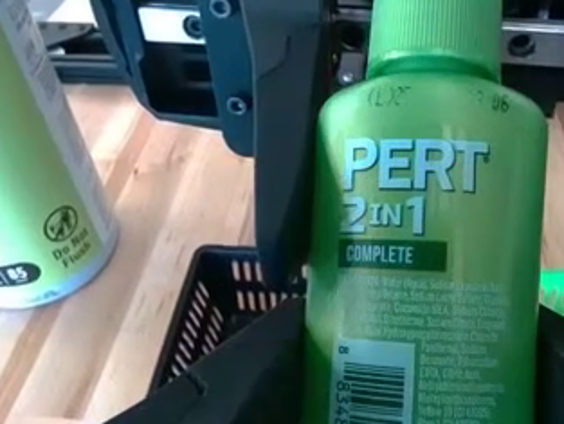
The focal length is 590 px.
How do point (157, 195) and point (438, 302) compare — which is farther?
point (157, 195)

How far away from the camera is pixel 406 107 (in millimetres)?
89

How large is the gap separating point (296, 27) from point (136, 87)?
0.07 meters

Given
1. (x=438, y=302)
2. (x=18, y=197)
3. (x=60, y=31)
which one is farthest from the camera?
(x=60, y=31)

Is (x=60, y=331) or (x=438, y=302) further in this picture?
(x=60, y=331)

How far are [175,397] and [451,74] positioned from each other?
6.1 cm

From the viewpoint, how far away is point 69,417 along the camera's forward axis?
34.7 cm

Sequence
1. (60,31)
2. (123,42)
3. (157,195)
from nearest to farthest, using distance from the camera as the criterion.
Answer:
(123,42)
(157,195)
(60,31)

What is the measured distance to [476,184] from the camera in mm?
86

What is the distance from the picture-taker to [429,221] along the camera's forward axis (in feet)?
0.28

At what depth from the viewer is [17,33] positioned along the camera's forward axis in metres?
0.32

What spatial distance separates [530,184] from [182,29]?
0.355ft

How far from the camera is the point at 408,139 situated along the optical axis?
0.288 feet

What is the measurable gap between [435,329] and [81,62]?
586 millimetres

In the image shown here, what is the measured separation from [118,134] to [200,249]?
227 millimetres

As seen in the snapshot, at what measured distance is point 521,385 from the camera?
0.276ft

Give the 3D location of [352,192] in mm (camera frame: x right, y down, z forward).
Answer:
(11, -3, 92)

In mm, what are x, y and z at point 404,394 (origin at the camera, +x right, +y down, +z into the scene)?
(18, 26, 81)

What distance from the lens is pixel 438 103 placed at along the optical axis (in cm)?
8.7

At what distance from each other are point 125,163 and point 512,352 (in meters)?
0.46

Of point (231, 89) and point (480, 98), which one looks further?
point (231, 89)

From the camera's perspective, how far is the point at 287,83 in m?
0.11

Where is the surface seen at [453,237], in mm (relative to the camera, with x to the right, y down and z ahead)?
(26, 4, 86)
